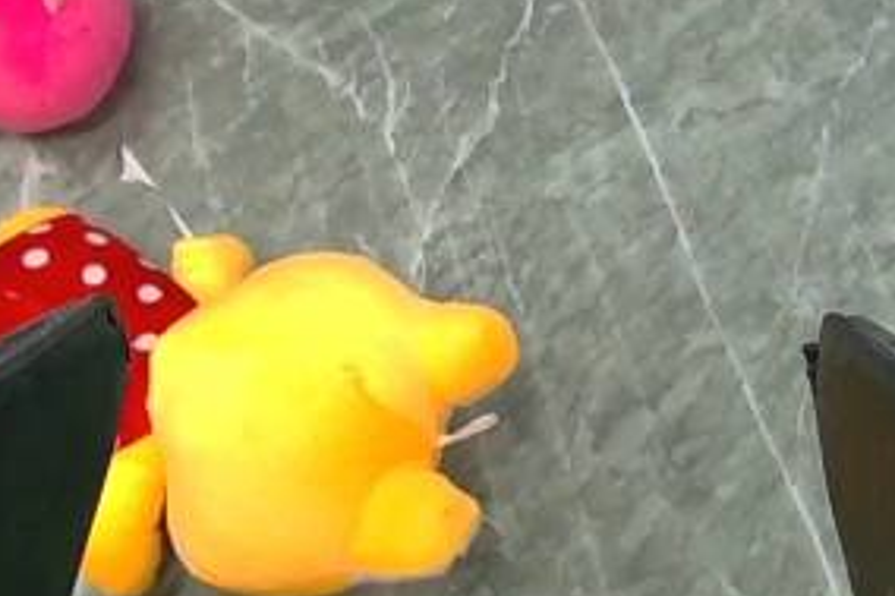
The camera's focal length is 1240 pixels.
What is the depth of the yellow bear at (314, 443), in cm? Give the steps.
True span ≈ 9.2 cm
Edge pixels: (149, 404), (440, 474)
Span in the image = √((440 - 149)² + (474 - 404)²) = 299 px
Distance = focal length × true span / span in the image = 1240 × 9.2 / 299 = 38.2 cm
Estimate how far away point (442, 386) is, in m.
0.389
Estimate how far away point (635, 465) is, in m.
0.451
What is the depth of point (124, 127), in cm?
51.7
